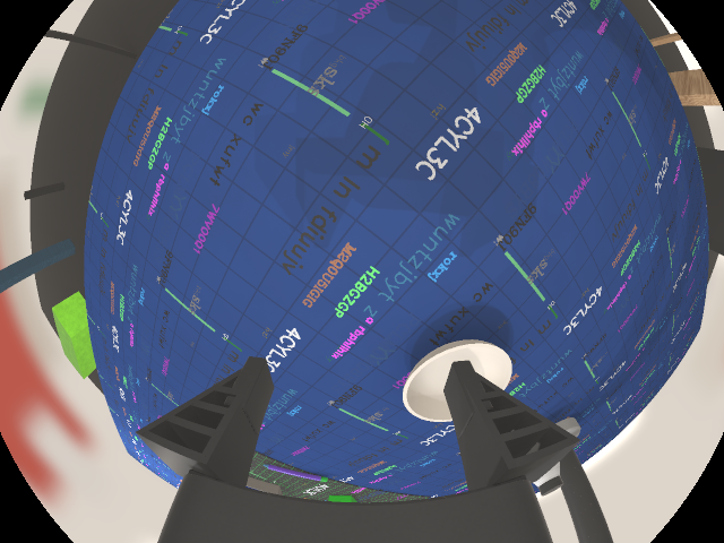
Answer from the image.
Estimate the distance between the camera and the pen at (295, 473). (Unit: cm)
~26.0cm
Calculate the distance from the pen at (295, 473) to the spot at pixel (451, 445). (Unit: cm)
~22.0cm
Can you tell how far the spot at pixel (451, 445) is from the camera (cm)?
~22.7cm
Distance of the bowl at (434, 376) from the lens (cm)?
~17.9cm
At what distance from the camera does the spot at pixel (582, 169) appear (cm)?
~11.8cm
As seen in the photo, which lies farther from the camera: the spot at pixel (523, 206) or the spot at pixel (553, 324)?
the spot at pixel (553, 324)
Not the pixel distance, the real one: how far is the bowl at (434, 376) from the spot at pixel (582, 169) (cm)?
~19.9cm
what is distance of the spot at pixel (618, 209) to the camera
(Unit: cm)
~12.4cm
